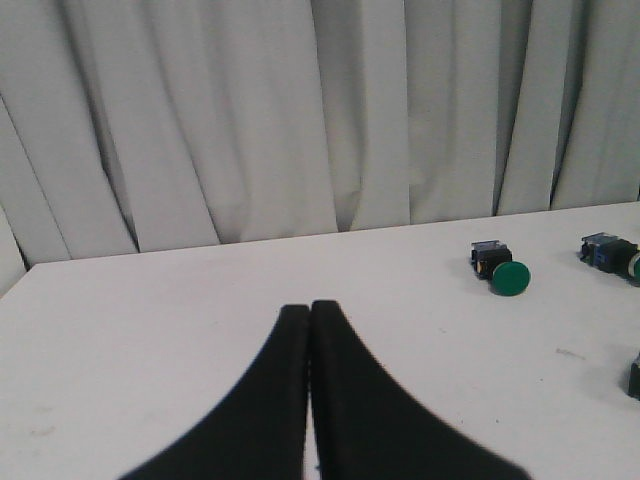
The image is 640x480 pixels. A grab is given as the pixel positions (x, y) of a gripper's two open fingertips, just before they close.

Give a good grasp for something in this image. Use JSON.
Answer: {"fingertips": [[482, 289], [536, 284]]}

